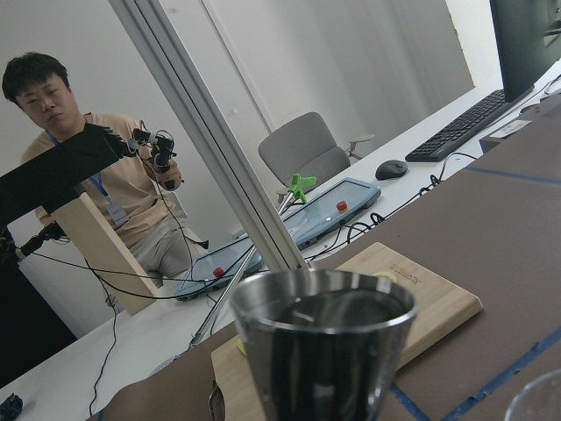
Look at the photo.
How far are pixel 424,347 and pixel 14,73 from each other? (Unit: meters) 1.502
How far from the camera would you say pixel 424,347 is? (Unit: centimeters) 45.9
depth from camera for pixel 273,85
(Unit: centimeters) 261.4
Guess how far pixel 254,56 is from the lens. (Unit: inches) 100.1
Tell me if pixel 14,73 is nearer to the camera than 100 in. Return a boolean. true
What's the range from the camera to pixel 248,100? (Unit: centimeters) 258.4
